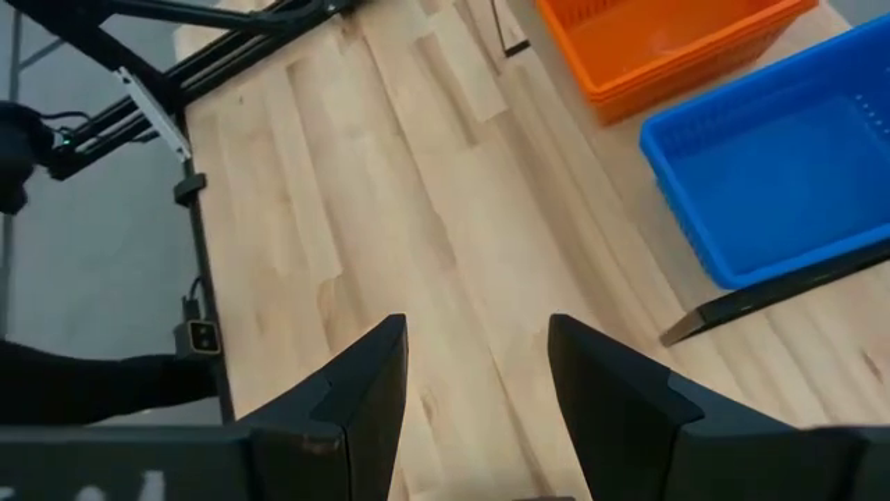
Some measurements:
Should the camera pan right to bring the blue basket seen at (768, 153) to the centre of the shot?
Answer:
yes
Gust hitting the orange basket seen at (647, 48) on its outward-facing side: would it move left or right in the photo?
Answer:
left
